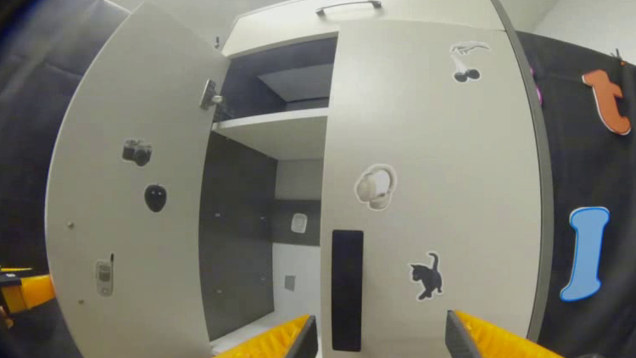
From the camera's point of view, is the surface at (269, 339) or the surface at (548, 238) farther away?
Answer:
surface at (548, 238)
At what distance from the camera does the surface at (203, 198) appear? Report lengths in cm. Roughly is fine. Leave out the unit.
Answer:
44
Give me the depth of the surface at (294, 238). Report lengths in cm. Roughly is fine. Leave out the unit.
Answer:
66
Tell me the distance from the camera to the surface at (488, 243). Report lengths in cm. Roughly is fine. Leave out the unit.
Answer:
24
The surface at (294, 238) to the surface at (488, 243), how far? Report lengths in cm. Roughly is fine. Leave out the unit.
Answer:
49
